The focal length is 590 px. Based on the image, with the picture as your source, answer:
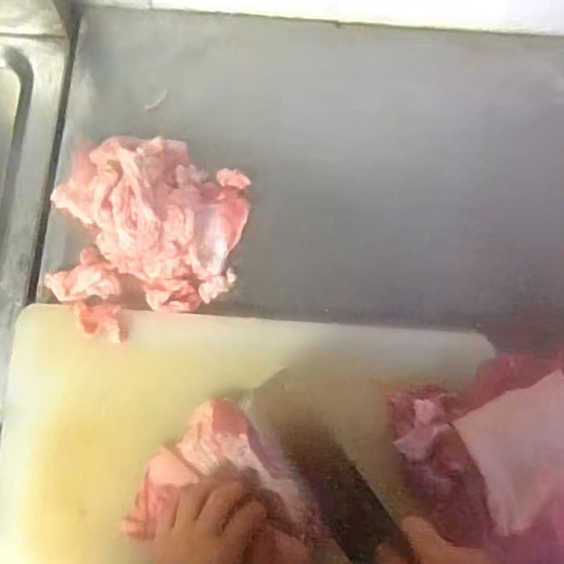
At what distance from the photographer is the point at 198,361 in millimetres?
534

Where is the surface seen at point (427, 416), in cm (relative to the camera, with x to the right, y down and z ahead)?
(12.2, 11.7, 50.0)

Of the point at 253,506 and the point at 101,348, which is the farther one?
the point at 101,348

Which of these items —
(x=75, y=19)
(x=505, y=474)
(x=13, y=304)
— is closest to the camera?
(x=505, y=474)

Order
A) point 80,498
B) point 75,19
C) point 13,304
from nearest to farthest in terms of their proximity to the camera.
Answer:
point 80,498
point 13,304
point 75,19

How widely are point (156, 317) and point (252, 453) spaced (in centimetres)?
15.4

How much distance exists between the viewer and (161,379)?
0.524 metres

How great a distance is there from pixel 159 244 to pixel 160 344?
8.9 centimetres

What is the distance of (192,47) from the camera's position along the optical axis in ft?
2.068

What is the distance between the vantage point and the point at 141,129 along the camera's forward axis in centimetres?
61.5

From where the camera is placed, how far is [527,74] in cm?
66.7

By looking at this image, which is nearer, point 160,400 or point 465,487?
point 465,487

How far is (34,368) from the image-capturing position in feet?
1.687

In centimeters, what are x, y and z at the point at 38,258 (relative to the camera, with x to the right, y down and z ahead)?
(-24.2, -2.1, 57.5)

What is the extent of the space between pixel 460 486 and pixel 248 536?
17.2 centimetres

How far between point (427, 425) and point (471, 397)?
0.145 ft

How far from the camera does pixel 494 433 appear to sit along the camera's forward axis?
454 millimetres

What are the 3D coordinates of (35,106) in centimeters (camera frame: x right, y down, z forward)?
(-25.1, -17.1, 61.4)

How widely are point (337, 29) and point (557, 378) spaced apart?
0.409m

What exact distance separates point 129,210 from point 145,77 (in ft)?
0.564

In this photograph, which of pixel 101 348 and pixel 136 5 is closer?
pixel 101 348

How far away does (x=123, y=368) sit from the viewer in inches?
20.42

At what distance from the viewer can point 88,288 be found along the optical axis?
1.815 feet
